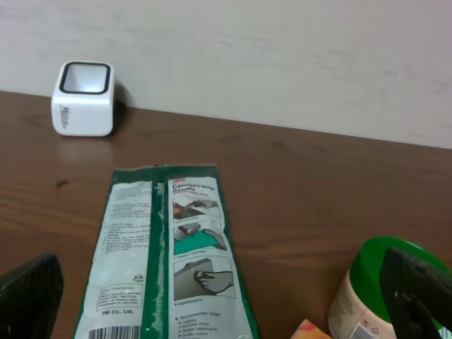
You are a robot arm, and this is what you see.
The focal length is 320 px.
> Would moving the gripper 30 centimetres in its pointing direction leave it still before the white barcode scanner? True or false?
True
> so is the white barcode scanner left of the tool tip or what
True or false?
True
